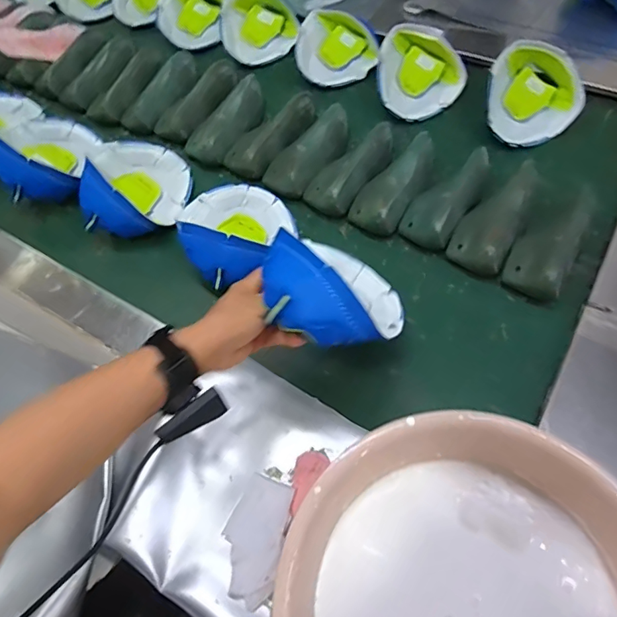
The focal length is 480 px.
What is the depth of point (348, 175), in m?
0.772
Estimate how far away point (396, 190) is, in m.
0.745
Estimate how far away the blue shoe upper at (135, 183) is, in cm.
78.0
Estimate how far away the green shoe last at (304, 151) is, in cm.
83.1
